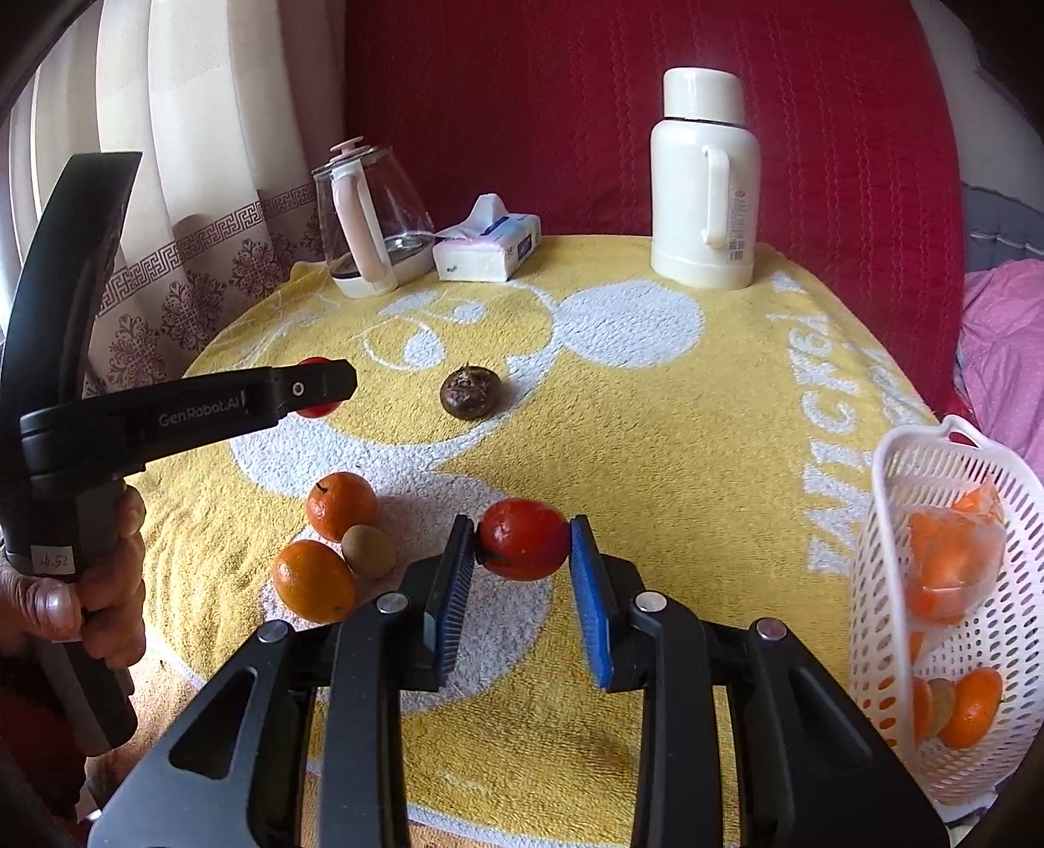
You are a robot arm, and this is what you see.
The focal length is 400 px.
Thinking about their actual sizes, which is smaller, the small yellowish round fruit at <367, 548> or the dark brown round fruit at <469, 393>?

the small yellowish round fruit

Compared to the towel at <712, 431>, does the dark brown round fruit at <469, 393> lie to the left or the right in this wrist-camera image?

left

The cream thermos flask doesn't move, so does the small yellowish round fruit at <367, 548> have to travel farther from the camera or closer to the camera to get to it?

farther

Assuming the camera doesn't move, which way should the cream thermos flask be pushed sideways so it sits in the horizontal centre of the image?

left

